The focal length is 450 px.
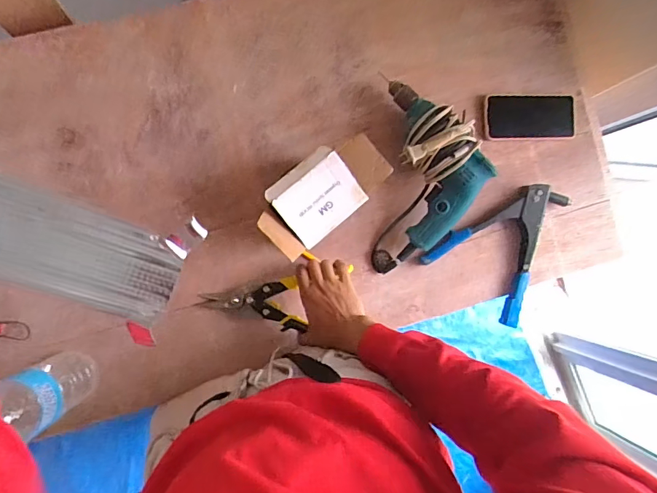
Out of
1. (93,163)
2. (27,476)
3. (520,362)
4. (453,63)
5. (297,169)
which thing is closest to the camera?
(27,476)

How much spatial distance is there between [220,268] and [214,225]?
2.74 inches

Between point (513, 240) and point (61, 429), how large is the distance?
78.5 centimetres

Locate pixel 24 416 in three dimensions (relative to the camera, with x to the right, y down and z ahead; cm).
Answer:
(-34.0, 19.0, 50.2)

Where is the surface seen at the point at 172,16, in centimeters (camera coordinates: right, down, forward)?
(-24.9, -36.6, 71.4)

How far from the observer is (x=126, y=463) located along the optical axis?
711mm

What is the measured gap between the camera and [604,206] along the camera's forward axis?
2.646 feet

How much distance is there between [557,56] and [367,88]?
347 mm

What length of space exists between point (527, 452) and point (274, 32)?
2.264 ft

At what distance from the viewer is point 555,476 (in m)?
0.340

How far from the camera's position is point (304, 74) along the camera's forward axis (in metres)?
0.745

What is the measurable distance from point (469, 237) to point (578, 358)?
1.079 m

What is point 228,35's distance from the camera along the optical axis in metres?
0.727

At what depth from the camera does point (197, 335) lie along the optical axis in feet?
2.350

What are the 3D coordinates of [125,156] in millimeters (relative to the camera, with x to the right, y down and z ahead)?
(-320, -142, 706)

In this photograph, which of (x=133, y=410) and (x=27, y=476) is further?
(x=133, y=410)

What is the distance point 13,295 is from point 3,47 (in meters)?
0.382

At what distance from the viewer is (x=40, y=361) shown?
2.214 feet

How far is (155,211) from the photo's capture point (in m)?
0.712

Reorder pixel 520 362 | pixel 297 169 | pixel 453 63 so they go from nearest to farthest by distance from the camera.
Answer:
1. pixel 297 169
2. pixel 453 63
3. pixel 520 362

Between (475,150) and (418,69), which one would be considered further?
(418,69)

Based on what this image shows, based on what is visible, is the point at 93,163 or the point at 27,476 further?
the point at 93,163

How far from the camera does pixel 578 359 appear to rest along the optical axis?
5.092ft
